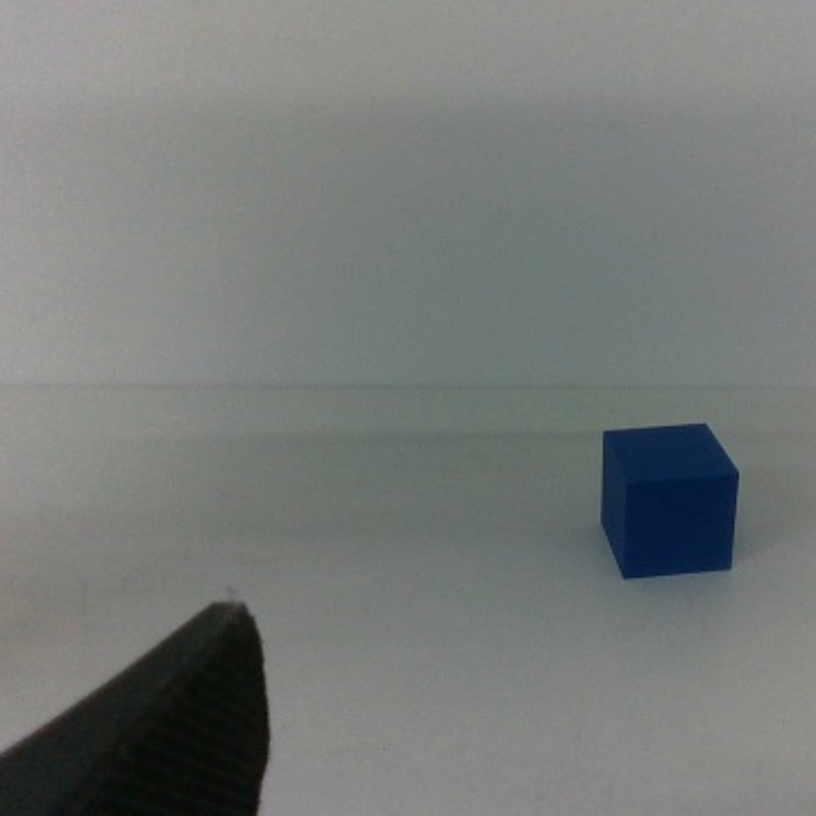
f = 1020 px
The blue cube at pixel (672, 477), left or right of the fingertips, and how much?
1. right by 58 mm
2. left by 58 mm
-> 1. right by 58 mm
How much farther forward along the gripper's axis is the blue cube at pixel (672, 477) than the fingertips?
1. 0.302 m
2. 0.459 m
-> 1. 0.302 m
